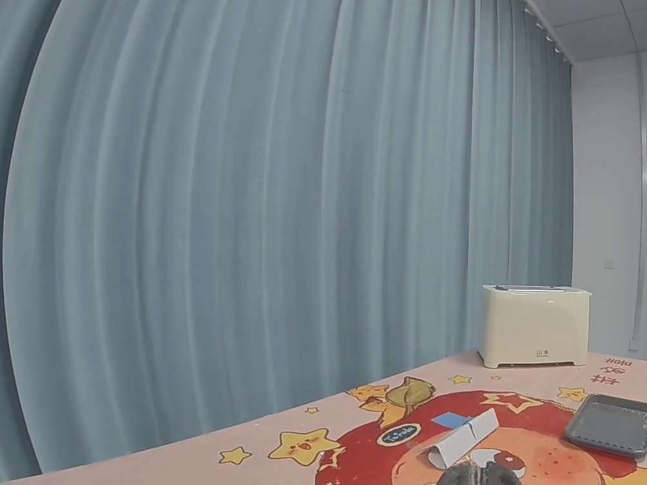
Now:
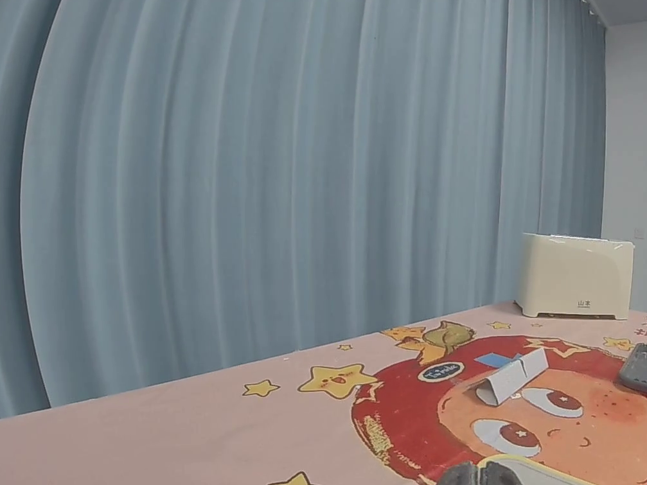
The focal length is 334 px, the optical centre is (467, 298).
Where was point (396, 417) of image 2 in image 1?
[354, 483]
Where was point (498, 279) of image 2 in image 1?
[469, 320]
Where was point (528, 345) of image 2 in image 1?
[484, 402]
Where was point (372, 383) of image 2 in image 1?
[335, 449]
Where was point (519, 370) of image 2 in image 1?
[468, 434]
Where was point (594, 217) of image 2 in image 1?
[565, 250]
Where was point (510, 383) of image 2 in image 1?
[459, 446]
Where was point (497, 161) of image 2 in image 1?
[465, 204]
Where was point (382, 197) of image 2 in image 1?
[352, 246]
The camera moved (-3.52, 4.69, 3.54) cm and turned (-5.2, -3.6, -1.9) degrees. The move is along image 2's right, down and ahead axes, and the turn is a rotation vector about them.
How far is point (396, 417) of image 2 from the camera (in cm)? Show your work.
Match in image 1: (354, 483)
Lens distortion: too large to triangulate
Estimated depth ≈ 27.9 cm
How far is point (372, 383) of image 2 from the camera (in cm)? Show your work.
Match in image 1: (335, 449)
Lens distortion: too large to triangulate
Estimated depth ≈ 33.6 cm
